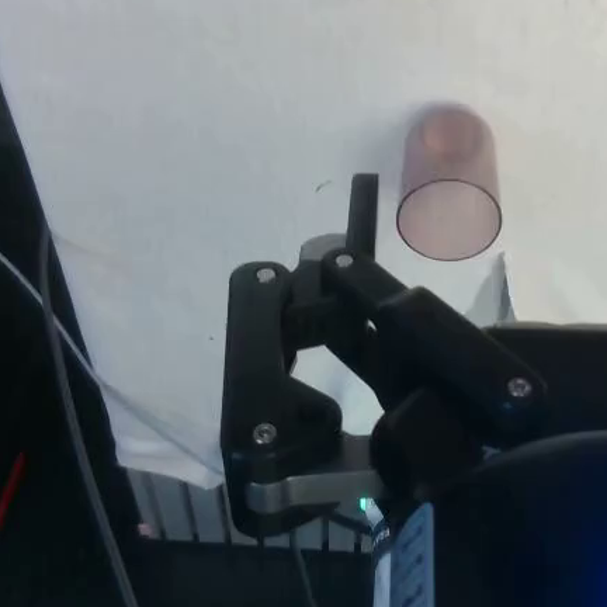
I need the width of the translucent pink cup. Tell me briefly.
Side to side, the width of the translucent pink cup is about 6.7 centimeters.
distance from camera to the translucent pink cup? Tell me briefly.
The z-distance from the camera to the translucent pink cup is 53.2 centimeters.
